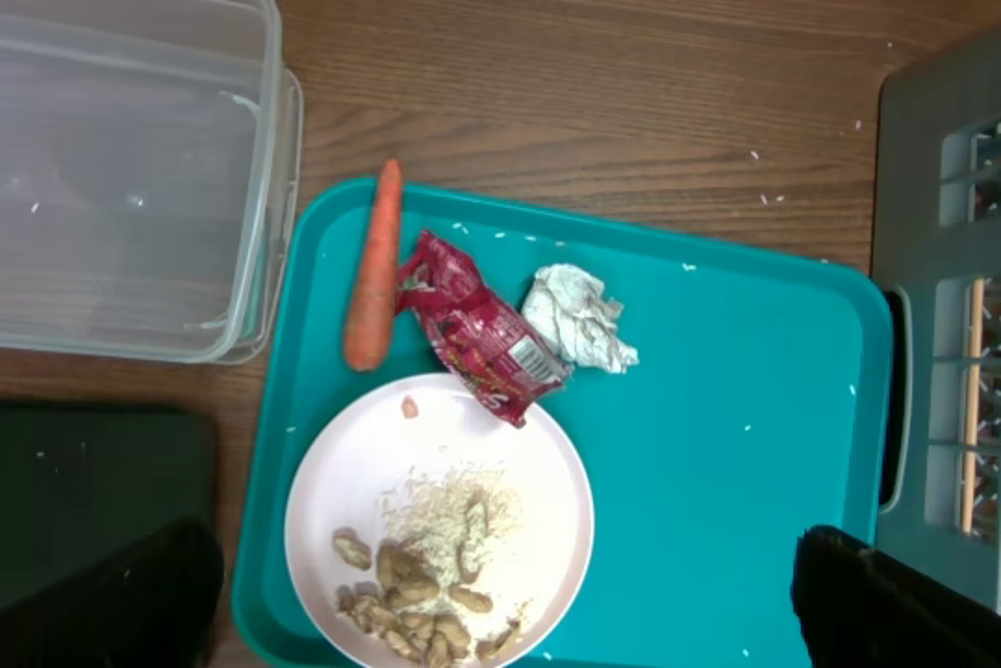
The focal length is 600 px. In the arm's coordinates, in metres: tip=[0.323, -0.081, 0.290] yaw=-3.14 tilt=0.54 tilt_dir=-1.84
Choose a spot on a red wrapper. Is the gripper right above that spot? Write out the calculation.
Red wrapper: pixel (490, 346)
Going straight down, the gripper lands at: (433, 417)
Gap right in the image ≈ 0.034 m
Gap up in the image ≈ 0.045 m
Image right, in the arm's axes = (cos(yaw), sin(yaw)) = (cos(-3.14), sin(-3.14)) = (-1.000, -0.002)
Image up, in the arm's axes = (-sin(yaw), cos(yaw)) = (0.002, -1.000)
Move = gap right · image right + gap up · image up = 0.034 · (-1.000, -0.002) + 0.045 · (0.002, -1.000) = (-0.034, -0.045) m
Goal = tip + move = (0.323, -0.081) + (-0.034, -0.045) = (0.289, -0.126) m
Distance to move = √((-0.034)² + (-0.045)²) = 0.056 m
Lined up (within 0.02 m)? 0.056 ≥ 0.02, so no
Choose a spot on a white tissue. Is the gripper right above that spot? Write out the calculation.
White tissue: pixel (568, 312)
Going straight down, the gripper lands at: (433, 417)
Gap right in the image ≈ 0.078 m
Gap up in the image ≈ 0.065 m
Image right, in the arm's axes = (cos(yaw), sin(yaw)) = (cos(-3.14), sin(-3.14)) = (-1.000, -0.002)
Image up, in the arm's axes = (-sin(yaw), cos(yaw)) = (0.002, -1.000)
Move = gap right · image right + gap up · image up = 0.078 · (-1.000, -0.002) + 0.065 · (0.002, -1.000) = (-0.078, -0.065) m
Goal = tip + move = (0.323, -0.081) + (-0.078, -0.065) = (0.245, -0.146) m
Distance to move = √((-0.078)² + (-0.065)²) = 0.102 m
Lined up (within 0.02 m)? 0.102 ≥ 0.02, so no
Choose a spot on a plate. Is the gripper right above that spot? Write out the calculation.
Plate: pixel (379, 448)
Going straight down, the gripper lands at: (433, 417)
Gap right in the image ≈ -0.033 m
Gap up in the image ≈ -0.019 m
Image right, in the arm's axes = (cos(yaw), sin(yaw)) = (cos(-3.14), sin(-3.14)) = (-1.000, -0.002)
Image up, in the arm's axes = (-sin(yaw), cos(yaw)) = (0.002, -1.000)
Move = gap right · image right + gap up · image up = -0.033 · (-1.000, -0.002) + (-0.019) · (0.002, -1.000) = (0.033, 0.019) m
Goal = tip + move = (0.323, -0.081) + (0.033, 0.019) = (0.356, -0.062) m
Distance to move = √(0.033² + 0.019²) = 0.038 m
Lined up (within 0.02 m)? 0.038 ≥ 0.02, so no
